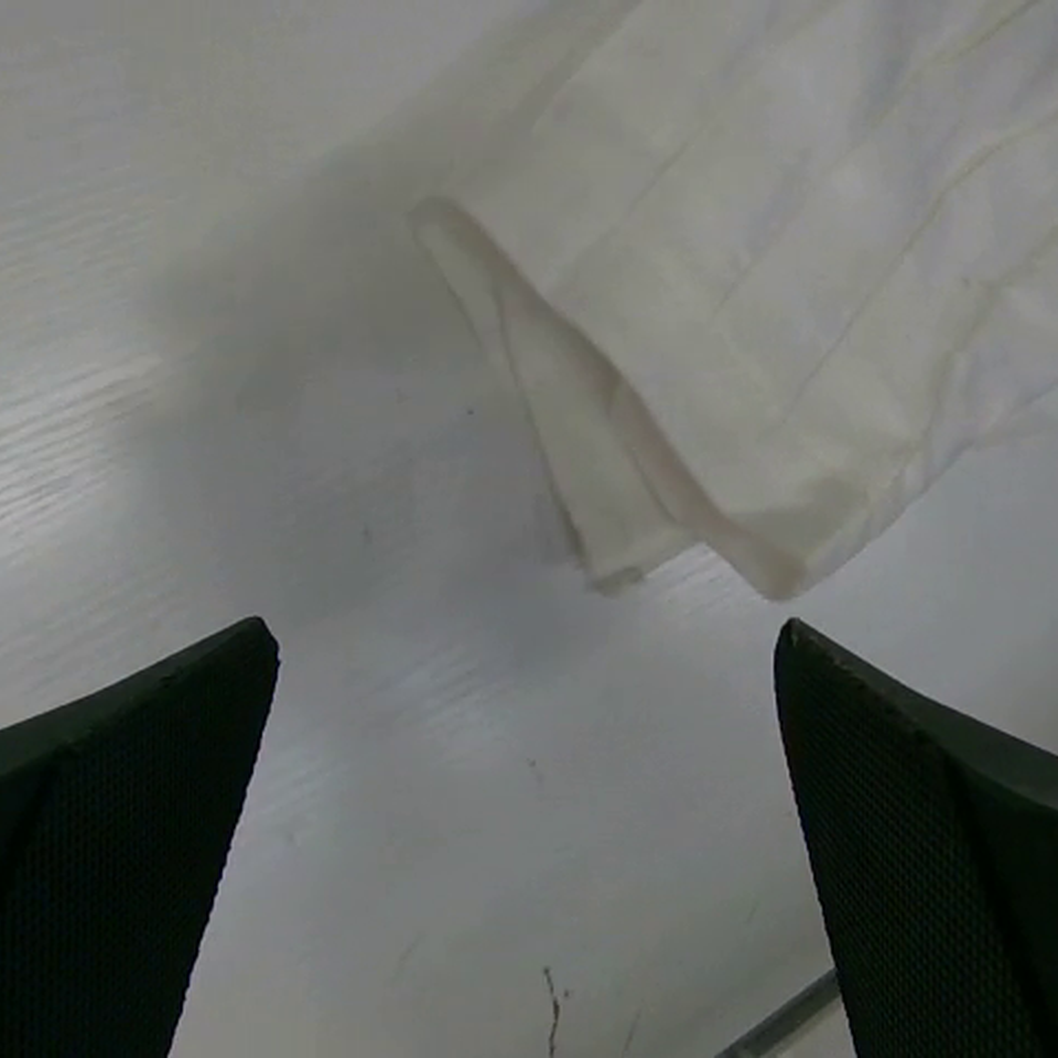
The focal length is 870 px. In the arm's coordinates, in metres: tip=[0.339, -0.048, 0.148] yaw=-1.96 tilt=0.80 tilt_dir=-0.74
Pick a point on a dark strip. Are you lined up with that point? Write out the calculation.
Dark strip: pixel (796, 1015)
Spot straight below the gripper: (395, 533)
Error right in the picture ~ 0.169 m
Error up in the picture ~ -0.218 m
Picture right, in the arm's axes = (cos(yaw), sin(yaw)) = (cos(-1.96), sin(-1.96)) = (-0.379, -0.925)
Picture up, in the arm's axes = (-sin(yaw), cos(yaw)) = (0.925, -0.379)
Move = error right * picture right + error up * picture up = 0.169 * (-0.379, -0.925) + (-0.218) * (0.925, -0.379) = (-0.266, -0.074) m
New position = tip + move = (0.339, -0.048) + (-0.266, -0.074) = (0.073, -0.122) m
Distance to move = sqrt((-0.266)**2 + (-0.074)**2) = 0.276 m
Lined up (within 0.02 m)? 0.276 >= 0.02, so no
